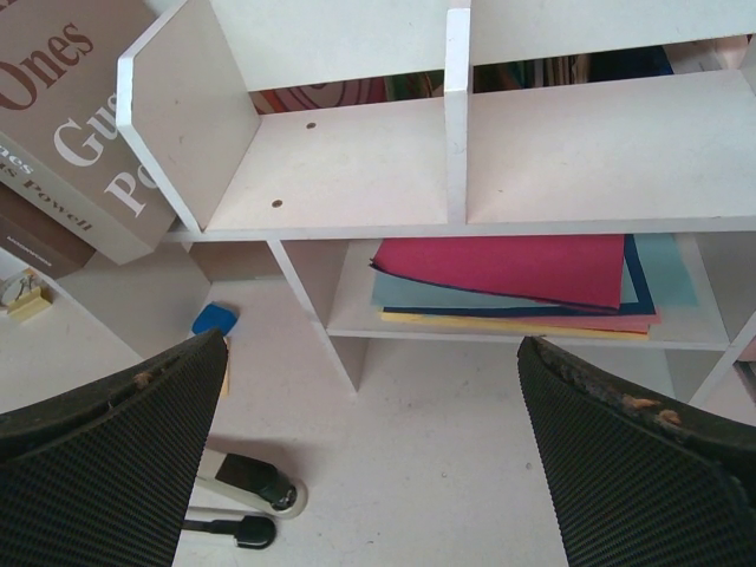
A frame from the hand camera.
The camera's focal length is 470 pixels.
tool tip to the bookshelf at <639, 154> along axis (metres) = 0.171
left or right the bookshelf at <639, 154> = right
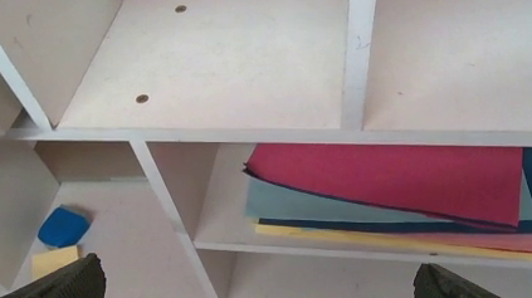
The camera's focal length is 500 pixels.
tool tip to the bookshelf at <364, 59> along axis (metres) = 0.118
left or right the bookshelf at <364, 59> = right
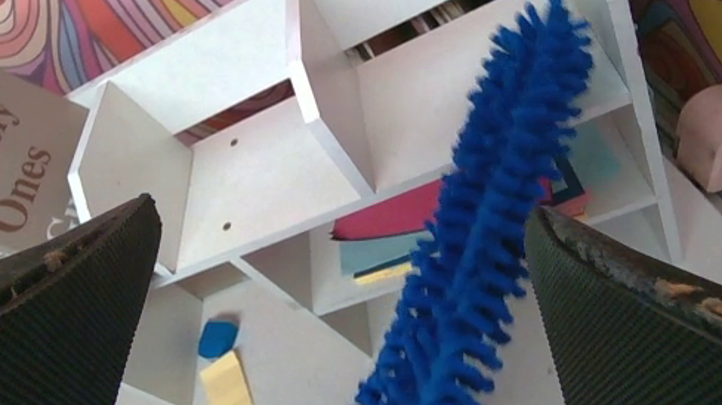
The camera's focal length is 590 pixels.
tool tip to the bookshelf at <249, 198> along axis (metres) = 0.197
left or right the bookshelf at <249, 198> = left
